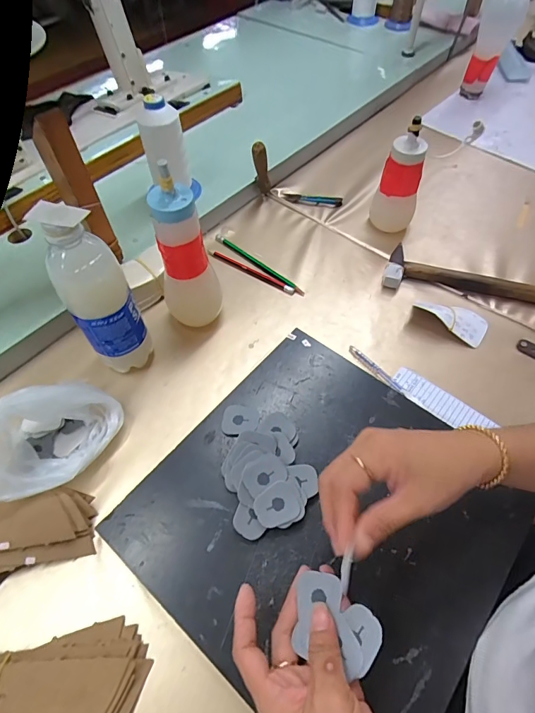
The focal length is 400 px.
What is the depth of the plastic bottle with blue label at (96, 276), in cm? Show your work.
Edges: (42, 200), (140, 369)
True size across the line of sight ≈ 20.1 cm
Apparent size = √((140 − 42)² + (369 − 200)²) = 195 px
Depth = focal length × true size / apparent size = 400 × 20.1 / 195 = 41.2 cm
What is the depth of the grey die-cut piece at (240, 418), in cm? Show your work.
Edges: (221, 420), (259, 420)
True size across the line of sight ≈ 4.0 cm
Apparent size = 259 − 221 = 38 px
Depth = focal length × true size / apparent size = 400 × 4.0 / 38 = 42.1 cm
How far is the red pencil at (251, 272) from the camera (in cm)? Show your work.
Edges: (209, 251), (294, 292)
True size across the line of sight ≈ 13.5 cm
Apparent size = √((294 − 209)² + (292 − 251)²) = 94 px
Depth = focal length × true size / apparent size = 400 × 13.5 / 94 = 57.4 cm
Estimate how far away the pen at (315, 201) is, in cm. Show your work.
Edges: (283, 198), (342, 203)
True size across the line of sight ≈ 9.8 cm
Apparent size = √((342 − 283)² + (203 − 198)²) = 59 px
Depth = focal length × true size / apparent size = 400 × 9.8 / 59 = 66.4 cm
